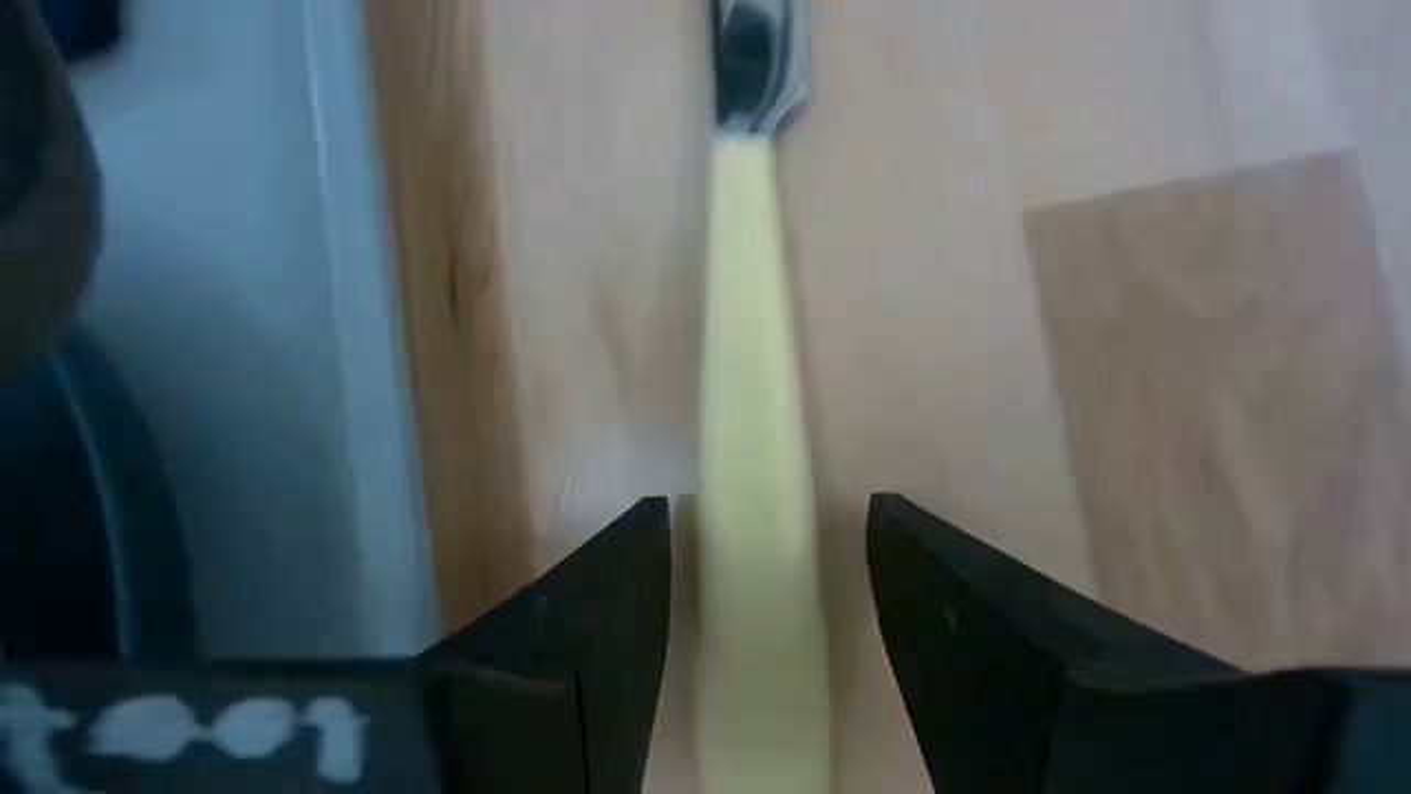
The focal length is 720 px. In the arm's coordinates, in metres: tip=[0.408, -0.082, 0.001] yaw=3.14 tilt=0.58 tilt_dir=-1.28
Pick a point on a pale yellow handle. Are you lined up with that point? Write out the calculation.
Pale yellow handle: at (757, 378)
Where the gripper would land: (776, 529)
Offset right in the picture ≈ -0.002 m
Offset up in the picture ≈ 0.023 m
Picture right, in the arm's axes = (cos(yaw), sin(yaw)) = (cos(3.14), sin(3.14)) = (-1.000, 0.002)
Picture up, in the arm's axes = (-sin(yaw), cos(yaw)) = (-0.002, -1.000)
Move = offset right × picture right + offset up × picture up = -0.002 × (-1.000, 0.002) + 0.023 × (-0.002, -1.000) = (0.002, -0.023) m
New position = tip + move = (0.408, -0.082) + (0.002, -0.023) = (0.410, -0.105) m
Distance to move = √(0.002² + (-0.023)²) = 0.023 m
Lined up (within 0.02 m)? 0.023 ≥ 0.02, so no
